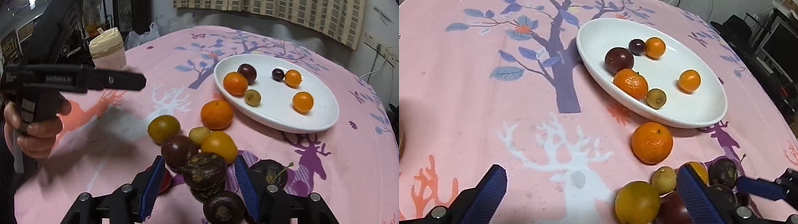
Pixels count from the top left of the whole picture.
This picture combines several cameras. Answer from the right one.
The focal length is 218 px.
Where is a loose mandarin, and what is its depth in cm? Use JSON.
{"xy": [651, 142], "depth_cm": 20.6}
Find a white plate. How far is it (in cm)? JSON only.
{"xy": [700, 108], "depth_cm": 31.2}
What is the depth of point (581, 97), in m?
0.253
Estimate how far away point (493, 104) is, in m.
0.210
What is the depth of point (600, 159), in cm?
20.6
